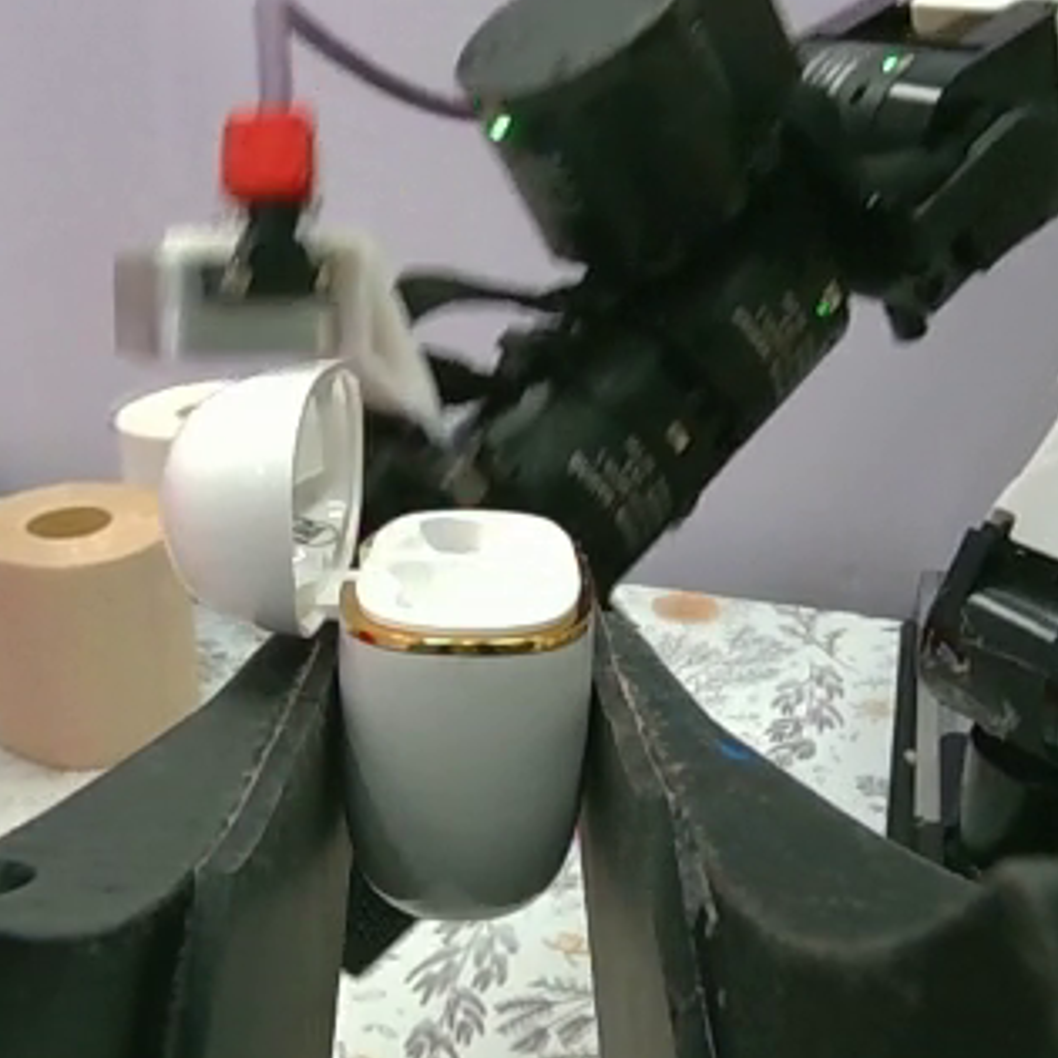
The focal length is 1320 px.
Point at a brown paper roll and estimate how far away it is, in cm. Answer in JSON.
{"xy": [78, 599], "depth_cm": 59.4}
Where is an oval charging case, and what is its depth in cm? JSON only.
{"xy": [465, 606], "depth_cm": 11.1}
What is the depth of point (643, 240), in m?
0.30
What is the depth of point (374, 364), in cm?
28.3
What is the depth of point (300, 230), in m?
0.27
